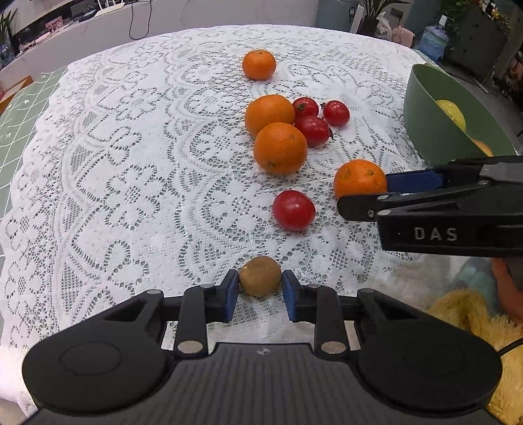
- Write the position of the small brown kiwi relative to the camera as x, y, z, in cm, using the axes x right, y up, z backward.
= (-0.2, -3.4, -14.4)
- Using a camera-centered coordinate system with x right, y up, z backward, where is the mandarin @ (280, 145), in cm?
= (1.3, 5.6, -18.2)
